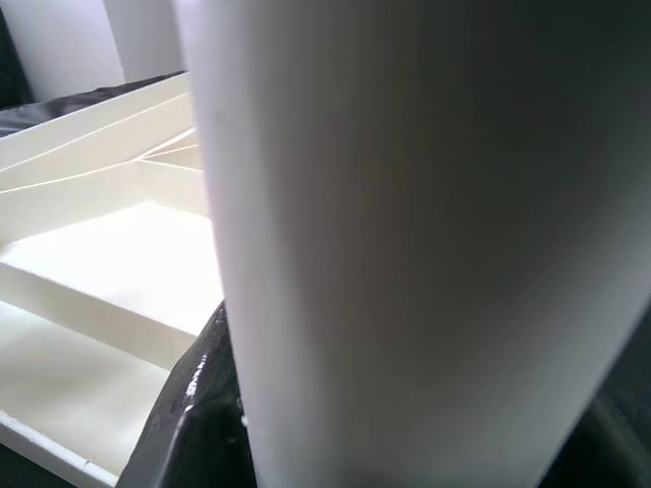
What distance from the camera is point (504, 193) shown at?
4.6 centimetres

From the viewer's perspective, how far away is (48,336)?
197 millimetres

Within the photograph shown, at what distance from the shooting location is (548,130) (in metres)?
0.04

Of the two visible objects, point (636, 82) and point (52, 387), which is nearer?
point (636, 82)

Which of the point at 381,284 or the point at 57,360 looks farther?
the point at 57,360

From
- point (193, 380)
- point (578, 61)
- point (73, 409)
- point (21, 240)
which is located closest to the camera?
point (578, 61)

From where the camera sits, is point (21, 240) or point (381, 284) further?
point (21, 240)

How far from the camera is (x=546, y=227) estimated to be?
1.88 inches

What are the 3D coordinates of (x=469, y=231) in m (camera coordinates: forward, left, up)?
(0.048, -0.017, 0.001)

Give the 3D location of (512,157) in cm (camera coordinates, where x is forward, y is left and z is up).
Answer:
(4.5, -2.0, 0.9)

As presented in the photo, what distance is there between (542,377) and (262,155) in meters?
0.05

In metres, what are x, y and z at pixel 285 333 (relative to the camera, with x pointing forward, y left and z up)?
(0.058, 0.006, -0.013)

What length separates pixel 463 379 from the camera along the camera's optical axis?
5.7 cm

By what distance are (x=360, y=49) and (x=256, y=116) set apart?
15mm

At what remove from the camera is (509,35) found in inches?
1.64

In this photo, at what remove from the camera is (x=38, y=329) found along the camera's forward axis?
0.20m

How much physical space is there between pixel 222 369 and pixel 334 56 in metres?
0.05

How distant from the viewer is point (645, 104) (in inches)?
1.69

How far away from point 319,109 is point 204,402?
46 millimetres

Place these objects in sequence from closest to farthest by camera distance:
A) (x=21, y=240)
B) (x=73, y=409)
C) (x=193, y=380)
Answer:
1. (x=193, y=380)
2. (x=73, y=409)
3. (x=21, y=240)

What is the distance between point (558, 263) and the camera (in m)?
0.05

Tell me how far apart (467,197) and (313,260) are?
0.02 m
